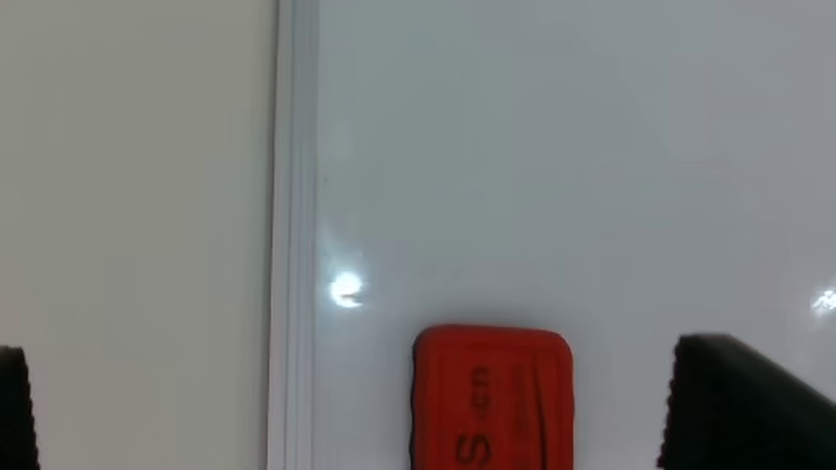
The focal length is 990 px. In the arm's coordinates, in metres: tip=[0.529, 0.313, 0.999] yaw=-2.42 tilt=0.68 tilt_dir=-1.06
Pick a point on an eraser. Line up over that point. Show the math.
Eraser: pixel (490, 419)
Spot straight below the gripper: (209, 390)
Gap right in the picture ≈ 0.098 m
Gap up in the picture ≈ -0.011 m
Picture right, in the arm's axes = (cos(yaw), sin(yaw)) = (cos(-2.42), sin(-2.42)) = (-0.751, -0.661)
Picture up, in the arm's axes = (-sin(yaw), cos(yaw)) = (0.661, -0.751)
Move = gap right × picture right + gap up × picture up = 0.098 × (-0.751, -0.661) + (-0.011) × (0.661, -0.751) = (-0.081, -0.057) m
Goal = tip + move = (0.529, 0.313) + (-0.081, -0.057) = (0.448, 0.256) m
Distance to move = √((-0.081)² + (-0.057)²) = 0.099 m
Lined up to begin with (within 0.02 m)? 0.099 ≥ 0.02, so no
